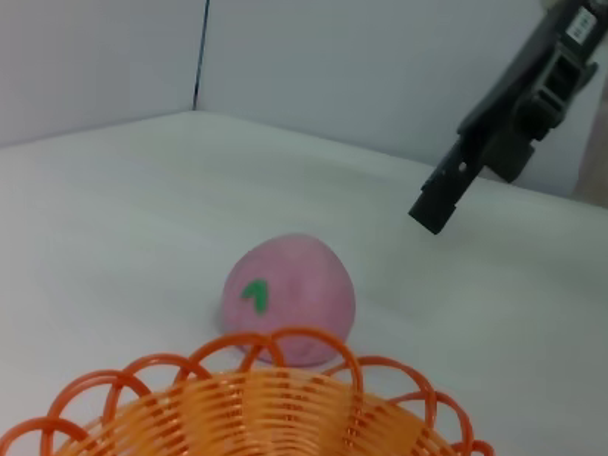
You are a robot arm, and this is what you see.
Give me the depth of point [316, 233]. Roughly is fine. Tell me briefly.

About 58 cm from the camera.

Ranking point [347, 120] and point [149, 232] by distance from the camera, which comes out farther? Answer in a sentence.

Point [347, 120] is more distant.

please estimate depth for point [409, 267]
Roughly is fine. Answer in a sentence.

It's 54 cm away.

